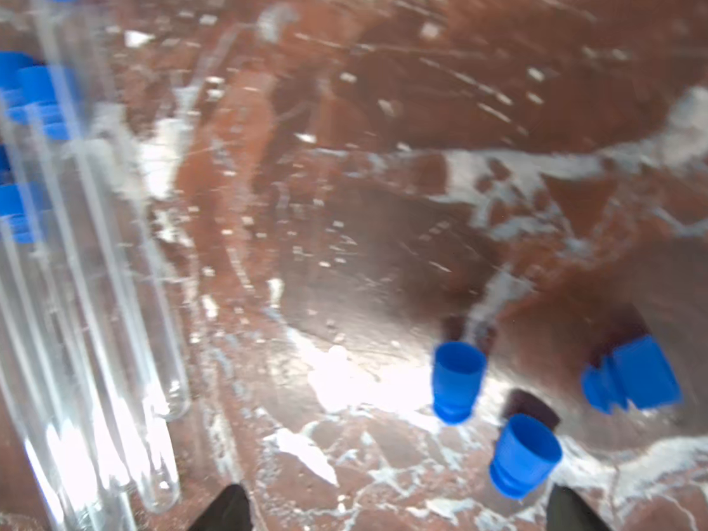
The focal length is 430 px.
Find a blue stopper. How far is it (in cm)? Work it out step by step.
Pixel: (529, 448)
Edges: (495, 487), (545, 426)
Size in pixels = sqrt((545 - 495)^2 + (487 - 426)^2) = 79 px
Actual size: about 2.3 cm
Distance from the camera = focal length * actual size / size in pixels = 430 * 2.3 / 79 = 12.5 cm
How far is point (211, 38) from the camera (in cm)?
13.4
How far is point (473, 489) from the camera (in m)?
0.140
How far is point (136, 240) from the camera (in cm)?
15.8
